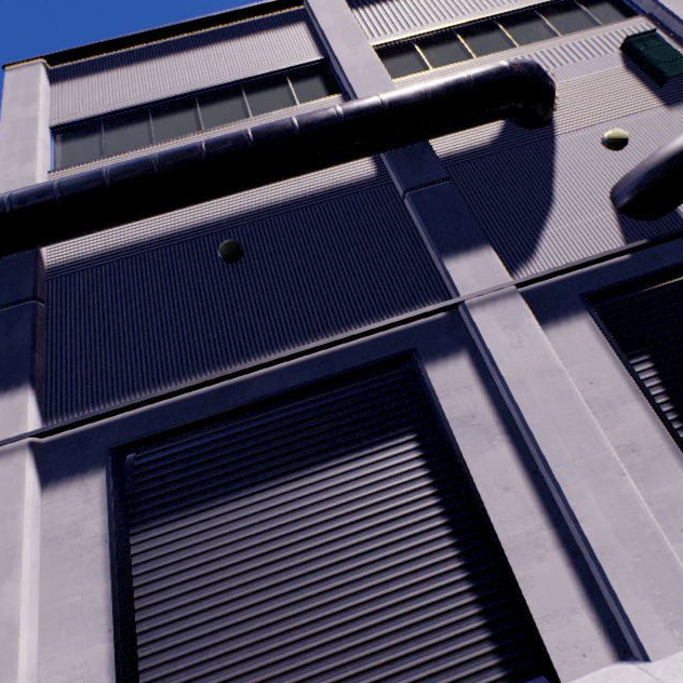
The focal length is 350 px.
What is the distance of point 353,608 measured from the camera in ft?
15.2

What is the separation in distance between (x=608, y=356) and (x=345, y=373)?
164 inches

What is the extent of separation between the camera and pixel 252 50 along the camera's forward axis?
9.01 metres

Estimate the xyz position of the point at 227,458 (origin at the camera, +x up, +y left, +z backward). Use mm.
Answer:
(-1850, 1796, -5443)

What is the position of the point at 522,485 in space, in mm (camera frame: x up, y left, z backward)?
(-2016, -2524, -4809)

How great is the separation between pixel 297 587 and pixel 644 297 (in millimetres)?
7399

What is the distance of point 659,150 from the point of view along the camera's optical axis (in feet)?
19.7

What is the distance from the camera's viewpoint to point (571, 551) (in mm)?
4485

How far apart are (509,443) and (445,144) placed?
20.2ft

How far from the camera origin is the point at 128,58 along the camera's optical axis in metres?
9.16

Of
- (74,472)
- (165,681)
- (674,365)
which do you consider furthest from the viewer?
(674,365)

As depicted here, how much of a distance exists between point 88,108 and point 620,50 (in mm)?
12866

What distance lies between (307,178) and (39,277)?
5427 mm

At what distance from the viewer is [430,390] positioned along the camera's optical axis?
534 centimetres

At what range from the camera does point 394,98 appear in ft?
20.6

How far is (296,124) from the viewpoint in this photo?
6150 millimetres

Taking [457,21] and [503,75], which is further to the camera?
[457,21]

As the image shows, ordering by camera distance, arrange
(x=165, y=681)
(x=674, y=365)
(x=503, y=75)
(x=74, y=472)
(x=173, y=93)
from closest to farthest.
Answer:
(x=165, y=681), (x=74, y=472), (x=674, y=365), (x=503, y=75), (x=173, y=93)

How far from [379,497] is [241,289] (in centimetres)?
420

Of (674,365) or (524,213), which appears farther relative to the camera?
(524,213)

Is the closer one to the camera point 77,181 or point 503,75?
point 77,181

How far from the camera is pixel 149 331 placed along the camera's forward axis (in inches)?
238

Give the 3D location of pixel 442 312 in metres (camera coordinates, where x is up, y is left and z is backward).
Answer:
(0.48, -1.72, -5.88)
